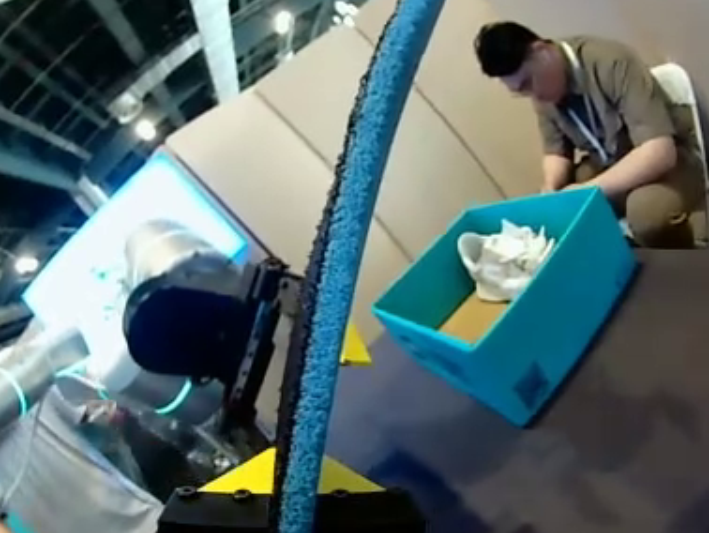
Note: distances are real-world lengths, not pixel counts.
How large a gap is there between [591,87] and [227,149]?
1732mm

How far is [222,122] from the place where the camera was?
6.531ft

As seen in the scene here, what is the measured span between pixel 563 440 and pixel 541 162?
2481 mm

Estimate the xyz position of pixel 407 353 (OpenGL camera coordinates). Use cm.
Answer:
(11.4, -17.8, -80.5)

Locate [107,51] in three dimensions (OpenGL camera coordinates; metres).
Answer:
(-3.217, 3.114, -4.098)

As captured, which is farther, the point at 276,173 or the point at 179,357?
the point at 276,173

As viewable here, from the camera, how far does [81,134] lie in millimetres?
4826

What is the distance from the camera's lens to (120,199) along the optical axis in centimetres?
163.6

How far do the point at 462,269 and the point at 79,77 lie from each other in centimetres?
575.0

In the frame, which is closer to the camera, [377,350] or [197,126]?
[377,350]

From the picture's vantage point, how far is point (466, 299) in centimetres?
80.8

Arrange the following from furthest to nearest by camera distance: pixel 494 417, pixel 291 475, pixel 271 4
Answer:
pixel 271 4 > pixel 494 417 > pixel 291 475

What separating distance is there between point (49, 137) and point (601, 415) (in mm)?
6457

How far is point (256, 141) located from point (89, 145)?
5.029m

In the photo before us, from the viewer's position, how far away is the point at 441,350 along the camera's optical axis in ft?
1.634

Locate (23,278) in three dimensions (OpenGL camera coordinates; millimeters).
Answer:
(-5760, -61, -5166)

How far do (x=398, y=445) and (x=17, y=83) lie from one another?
5477 millimetres

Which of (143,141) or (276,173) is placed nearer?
(276,173)

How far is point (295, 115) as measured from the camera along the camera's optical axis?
2201mm

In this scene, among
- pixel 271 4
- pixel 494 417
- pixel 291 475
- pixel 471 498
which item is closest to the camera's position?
pixel 291 475

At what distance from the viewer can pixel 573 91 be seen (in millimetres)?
975

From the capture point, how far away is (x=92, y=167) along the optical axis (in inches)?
210.49

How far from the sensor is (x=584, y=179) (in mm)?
1190
